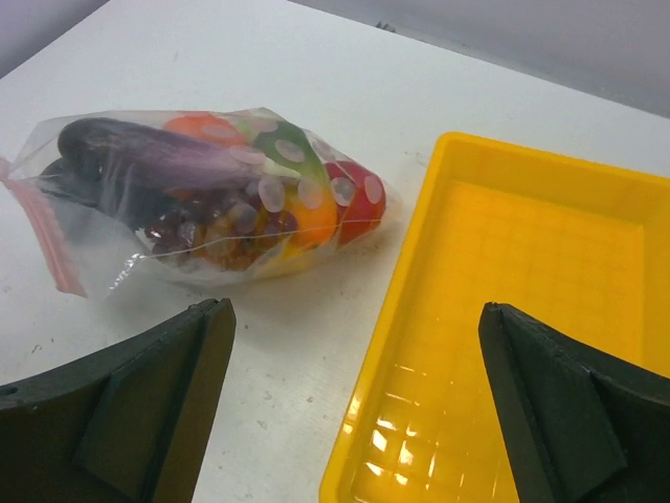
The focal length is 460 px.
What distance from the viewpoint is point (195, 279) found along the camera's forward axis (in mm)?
322

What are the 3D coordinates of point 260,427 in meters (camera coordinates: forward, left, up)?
(0.392, 0.063, -0.150)

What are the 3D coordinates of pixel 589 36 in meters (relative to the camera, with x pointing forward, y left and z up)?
(0.549, -0.322, 0.272)

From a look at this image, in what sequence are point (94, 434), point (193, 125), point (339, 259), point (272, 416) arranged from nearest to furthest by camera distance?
point (94, 434) < point (193, 125) < point (272, 416) < point (339, 259)

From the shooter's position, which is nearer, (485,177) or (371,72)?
(485,177)

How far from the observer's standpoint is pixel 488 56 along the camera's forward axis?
640 millimetres

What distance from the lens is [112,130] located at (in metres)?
0.323

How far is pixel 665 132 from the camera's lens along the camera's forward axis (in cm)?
53.3

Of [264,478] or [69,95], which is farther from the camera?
[69,95]

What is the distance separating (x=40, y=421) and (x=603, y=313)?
1.510ft

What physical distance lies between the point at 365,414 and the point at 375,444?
4.0 cm

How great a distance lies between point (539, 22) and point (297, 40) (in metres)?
0.337

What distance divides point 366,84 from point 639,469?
60.8cm

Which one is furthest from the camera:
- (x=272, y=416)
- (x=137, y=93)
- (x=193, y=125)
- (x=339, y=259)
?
(x=137, y=93)

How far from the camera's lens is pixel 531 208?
48.5cm

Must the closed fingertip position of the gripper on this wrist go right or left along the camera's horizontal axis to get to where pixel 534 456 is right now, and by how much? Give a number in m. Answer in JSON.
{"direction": "right", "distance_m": 0.039}

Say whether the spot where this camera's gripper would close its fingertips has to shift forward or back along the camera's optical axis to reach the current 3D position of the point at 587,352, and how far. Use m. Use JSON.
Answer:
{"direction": "back", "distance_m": 0.056}

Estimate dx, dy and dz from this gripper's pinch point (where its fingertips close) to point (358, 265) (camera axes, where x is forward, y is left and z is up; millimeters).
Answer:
(317, -18, 4)

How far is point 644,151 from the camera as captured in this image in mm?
520

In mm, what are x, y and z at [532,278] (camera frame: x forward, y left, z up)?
(441, -197, -27)

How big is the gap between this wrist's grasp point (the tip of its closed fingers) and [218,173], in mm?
202

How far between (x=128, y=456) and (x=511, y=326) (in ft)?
0.300

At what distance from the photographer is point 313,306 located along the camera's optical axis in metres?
0.446

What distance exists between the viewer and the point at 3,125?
0.616 metres

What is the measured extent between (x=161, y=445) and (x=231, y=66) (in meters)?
0.637

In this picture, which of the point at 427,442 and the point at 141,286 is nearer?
the point at 427,442

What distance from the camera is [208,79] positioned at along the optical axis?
638 mm
